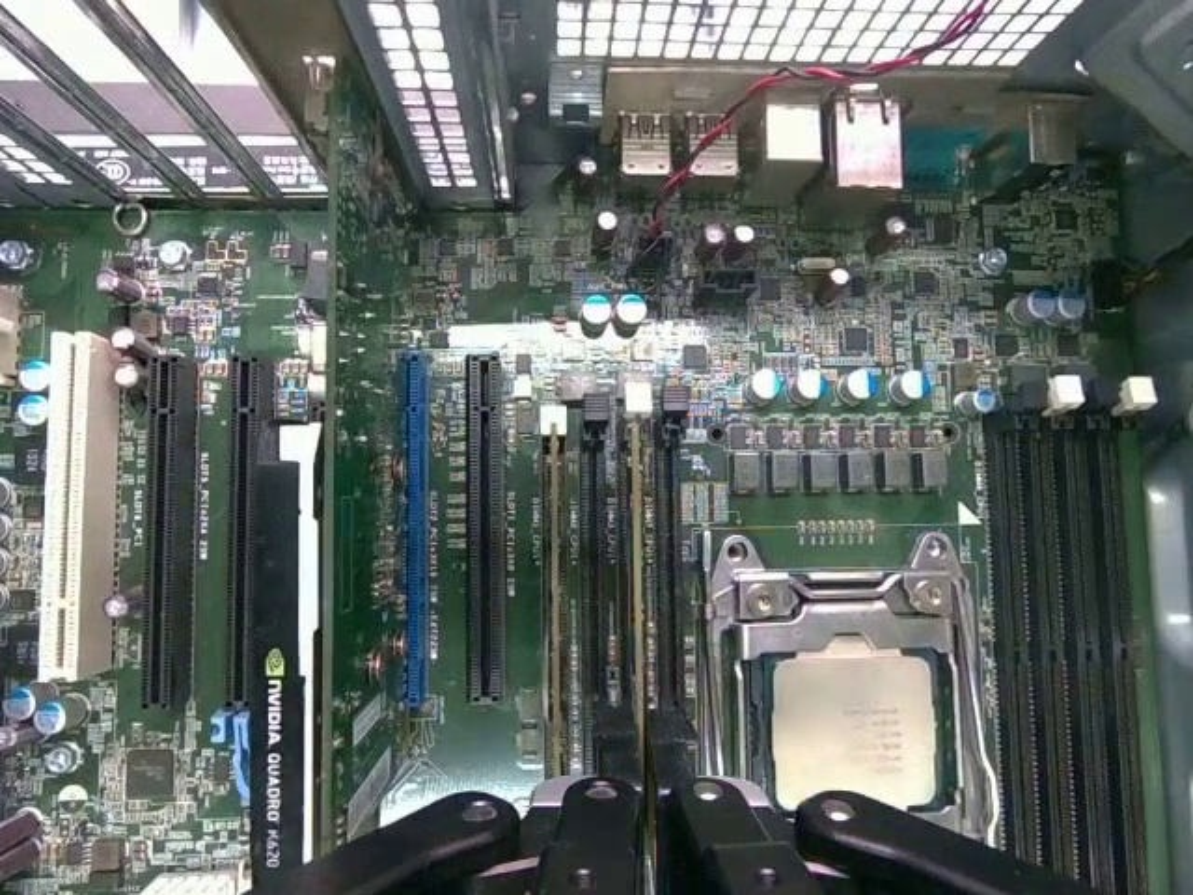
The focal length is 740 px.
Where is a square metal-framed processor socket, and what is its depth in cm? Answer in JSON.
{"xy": [852, 694], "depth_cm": 19.3}
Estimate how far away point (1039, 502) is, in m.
0.202
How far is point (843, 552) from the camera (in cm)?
20.2
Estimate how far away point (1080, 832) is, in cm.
19.8
